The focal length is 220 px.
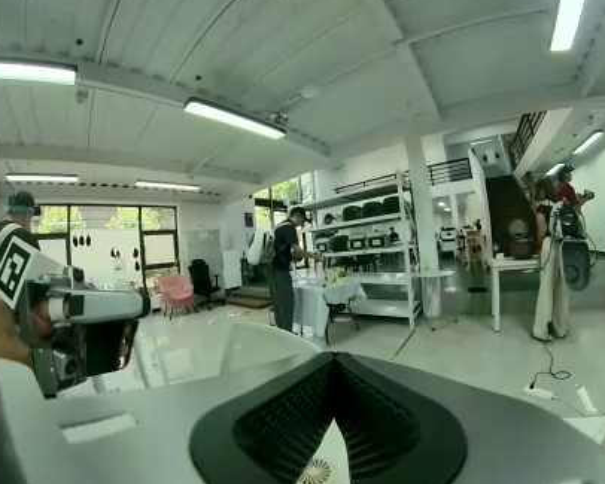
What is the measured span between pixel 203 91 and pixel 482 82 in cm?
320.7

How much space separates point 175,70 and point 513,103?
3888 millimetres

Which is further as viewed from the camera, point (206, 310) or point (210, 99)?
point (206, 310)

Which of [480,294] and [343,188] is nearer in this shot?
[480,294]

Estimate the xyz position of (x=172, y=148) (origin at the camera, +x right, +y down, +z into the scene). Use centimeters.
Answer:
(-210.6, -147.2, 327.1)

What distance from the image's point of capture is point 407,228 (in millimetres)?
2505

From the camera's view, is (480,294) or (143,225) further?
(143,225)

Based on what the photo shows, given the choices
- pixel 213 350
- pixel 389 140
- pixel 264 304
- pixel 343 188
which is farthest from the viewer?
pixel 343 188

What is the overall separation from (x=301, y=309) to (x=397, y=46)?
9.529 feet

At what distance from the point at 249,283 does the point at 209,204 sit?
2530 millimetres

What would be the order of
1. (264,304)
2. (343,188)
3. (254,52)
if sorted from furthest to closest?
(343,188), (264,304), (254,52)

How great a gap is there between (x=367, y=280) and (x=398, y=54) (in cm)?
250.2

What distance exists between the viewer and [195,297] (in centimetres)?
533.4

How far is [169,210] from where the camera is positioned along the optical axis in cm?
575.3

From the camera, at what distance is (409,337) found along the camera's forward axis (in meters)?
2.214

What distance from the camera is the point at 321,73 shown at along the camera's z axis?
79.98 inches

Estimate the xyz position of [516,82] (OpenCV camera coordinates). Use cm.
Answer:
(248.2, -197.6, 161.8)

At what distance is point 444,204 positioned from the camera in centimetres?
725.3

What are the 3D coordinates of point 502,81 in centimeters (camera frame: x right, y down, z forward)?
(228.4, -195.6, 167.3)

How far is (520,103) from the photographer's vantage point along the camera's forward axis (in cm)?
176.6

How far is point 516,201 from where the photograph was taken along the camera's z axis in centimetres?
488.8

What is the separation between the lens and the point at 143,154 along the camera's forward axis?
3.280 metres

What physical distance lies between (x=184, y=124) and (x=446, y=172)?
848.6 centimetres
